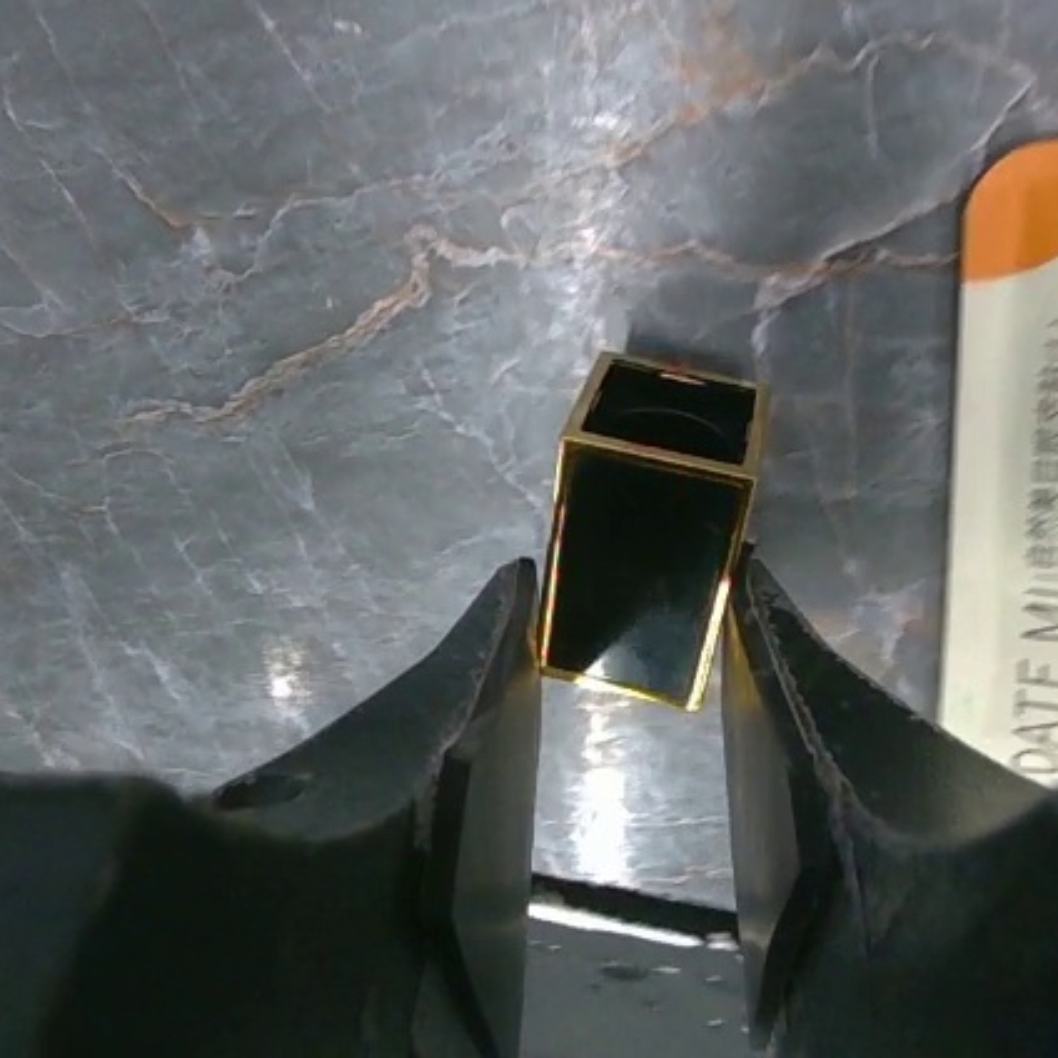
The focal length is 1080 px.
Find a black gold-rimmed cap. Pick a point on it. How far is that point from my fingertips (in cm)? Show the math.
Where the fingertips would meet: pixel (634, 584), depth ≈ 15.0 cm
Black gold-rimmed cap: pixel (669, 422), depth ≈ 12.8 cm
Forward = object depth - fingertip depth = 12.8 - 15.0 = -2.2 cm
Right of the fingertips ≈ 0.4 cm
Down from the fingertips ≈ -2.1 cm
Straight-line distance = sqrt(forward^2 + right^2 + down^2) = sqrt((-2.2)^2 + 0.4^2 + (-2.1)^2) = 3.1 cm
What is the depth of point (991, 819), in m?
0.066
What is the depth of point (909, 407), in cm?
14.2
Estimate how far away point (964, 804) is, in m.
0.070
